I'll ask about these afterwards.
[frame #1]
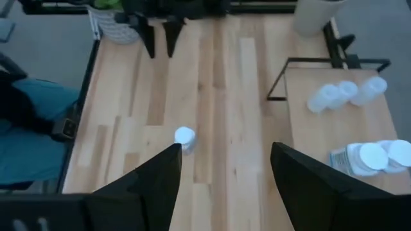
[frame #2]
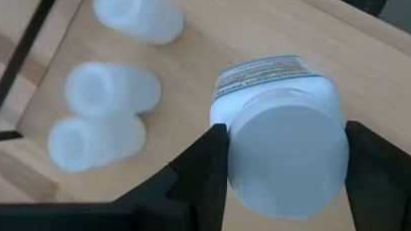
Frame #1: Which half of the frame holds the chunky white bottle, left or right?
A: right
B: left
A

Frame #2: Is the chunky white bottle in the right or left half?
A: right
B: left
B

